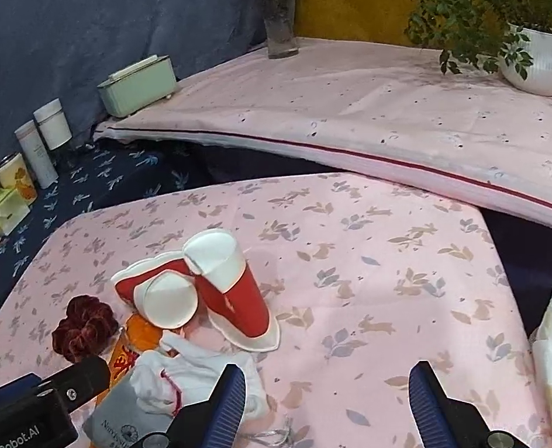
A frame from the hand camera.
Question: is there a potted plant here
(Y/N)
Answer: Y.

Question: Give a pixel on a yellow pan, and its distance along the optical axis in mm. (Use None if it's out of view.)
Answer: None

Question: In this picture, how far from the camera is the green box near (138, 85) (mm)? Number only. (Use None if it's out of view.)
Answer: 839

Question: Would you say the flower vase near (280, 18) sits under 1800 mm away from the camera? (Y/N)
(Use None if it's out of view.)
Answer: Y.

